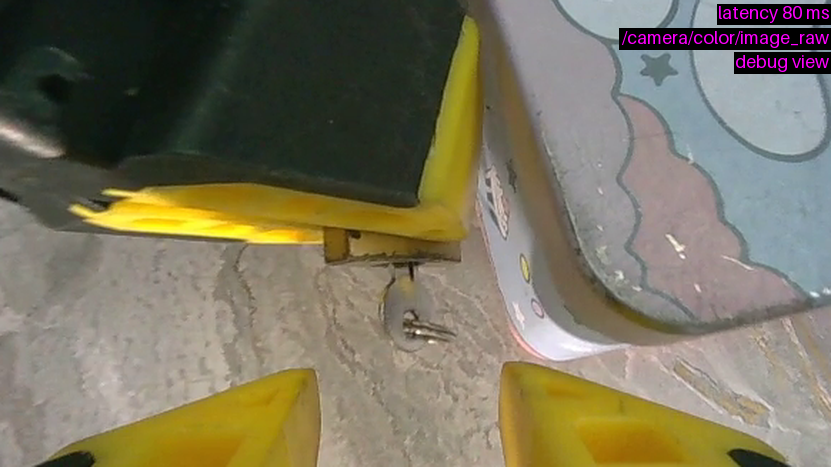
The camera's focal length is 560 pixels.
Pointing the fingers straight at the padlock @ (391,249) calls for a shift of 3 mm left and 13 mm up.
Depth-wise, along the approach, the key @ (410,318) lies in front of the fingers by 47 mm.
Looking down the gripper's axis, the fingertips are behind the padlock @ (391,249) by 24 mm.
